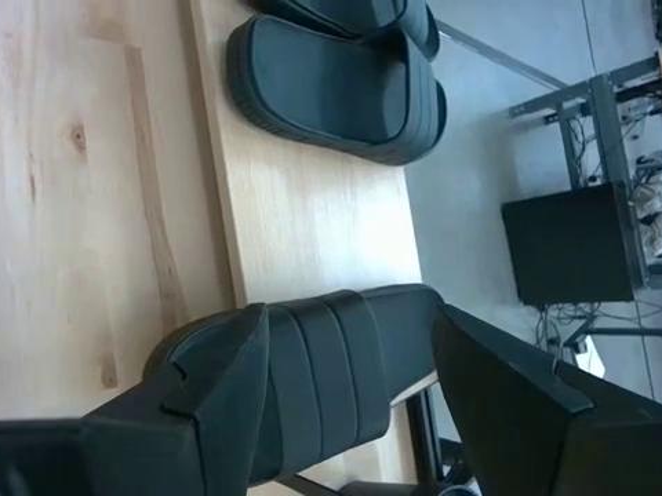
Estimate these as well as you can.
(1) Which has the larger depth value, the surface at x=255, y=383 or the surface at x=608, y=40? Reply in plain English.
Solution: I'd go with the surface at x=608, y=40.
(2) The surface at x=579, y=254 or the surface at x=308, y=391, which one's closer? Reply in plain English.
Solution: The closer one is the surface at x=308, y=391.
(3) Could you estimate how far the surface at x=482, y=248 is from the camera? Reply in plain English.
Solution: About 2.34 m.
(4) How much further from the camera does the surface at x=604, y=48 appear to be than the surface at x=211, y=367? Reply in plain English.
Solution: Roughly 4.33 m.
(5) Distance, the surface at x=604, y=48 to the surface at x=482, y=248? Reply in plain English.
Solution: approx 3.41 m
